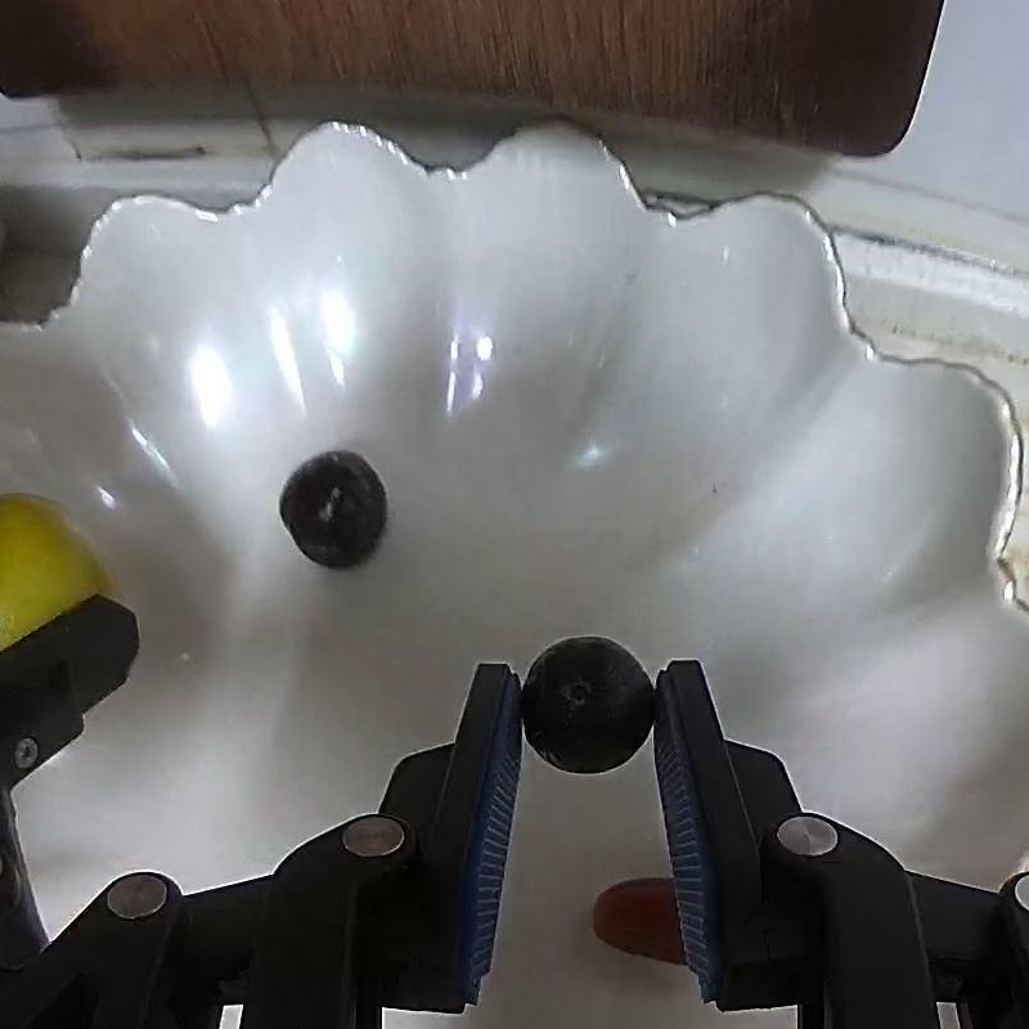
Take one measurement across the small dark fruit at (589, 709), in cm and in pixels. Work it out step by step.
True size ≈ 2.2 cm
Edges: (589, 637), (589, 774)
Size in pixels = 774 - 637 = 137 px
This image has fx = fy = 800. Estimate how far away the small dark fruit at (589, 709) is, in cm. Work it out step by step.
Depth = focal length * true size / size in pixels = 800 * 2.2 / 137 = 12.8 cm
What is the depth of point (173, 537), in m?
0.20
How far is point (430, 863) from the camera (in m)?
0.08
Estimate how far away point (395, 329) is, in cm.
21.2
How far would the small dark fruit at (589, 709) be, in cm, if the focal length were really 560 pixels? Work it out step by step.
Depth = focal length * true size / size in pixels = 560 * 2.2 / 137 = 9.0 cm
